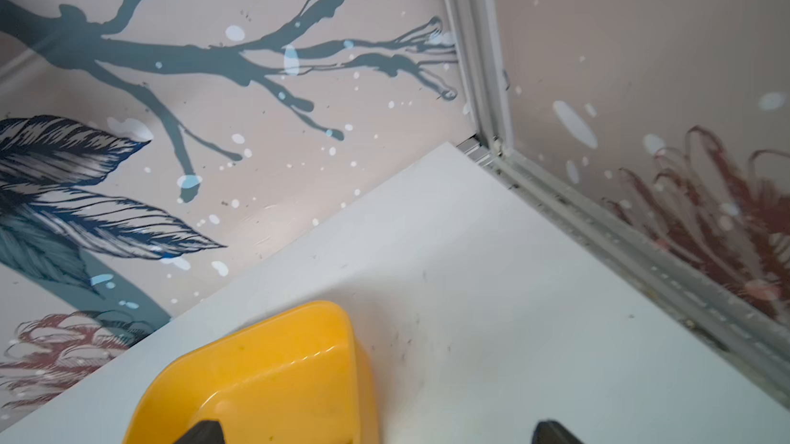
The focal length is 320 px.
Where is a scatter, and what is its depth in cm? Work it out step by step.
Pixel: (571, 121)
Edge pixels: (554, 102), (595, 148)
Apparent size = sqrt((595 - 554)^2 + (148 - 102)^2) = 62 px
True size: about 6.8 cm
Distance = focal length * true size / apparent size = 320 * 6.8 / 62 = 35.1 cm
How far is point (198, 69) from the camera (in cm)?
37.9
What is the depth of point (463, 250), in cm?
36.0
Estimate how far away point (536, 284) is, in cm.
30.2
